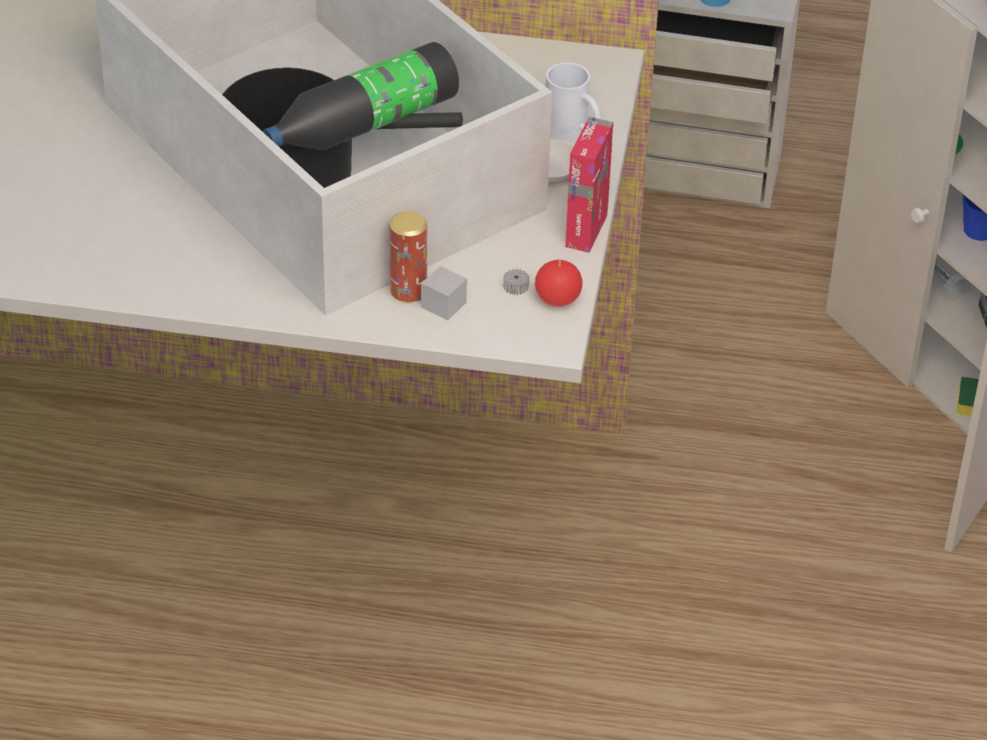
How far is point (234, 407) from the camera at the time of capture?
16.278 feet

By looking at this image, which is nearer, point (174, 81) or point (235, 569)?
point (174, 81)

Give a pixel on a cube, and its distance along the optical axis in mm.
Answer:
(443, 293), 3720 mm

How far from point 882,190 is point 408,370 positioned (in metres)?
0.94

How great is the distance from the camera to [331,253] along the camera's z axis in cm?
368.1

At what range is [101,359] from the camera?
5016 mm

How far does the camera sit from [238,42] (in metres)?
4.17

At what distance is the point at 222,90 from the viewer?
13.508 feet

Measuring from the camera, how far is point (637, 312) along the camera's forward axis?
5178mm

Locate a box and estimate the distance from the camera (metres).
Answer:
(589,184), 3.773 metres

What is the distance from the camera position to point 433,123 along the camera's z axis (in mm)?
3860

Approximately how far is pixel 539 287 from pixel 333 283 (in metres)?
0.29

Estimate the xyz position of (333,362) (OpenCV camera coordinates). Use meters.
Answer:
(-0.299, -0.015, 4.922)

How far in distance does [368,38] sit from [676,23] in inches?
48.88

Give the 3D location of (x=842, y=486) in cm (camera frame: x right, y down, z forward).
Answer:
(64.2, 21.4, 484.5)

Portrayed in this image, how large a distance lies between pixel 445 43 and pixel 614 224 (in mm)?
738

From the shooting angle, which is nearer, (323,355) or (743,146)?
(323,355)

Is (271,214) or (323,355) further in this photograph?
(323,355)

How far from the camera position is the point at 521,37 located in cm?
424.0
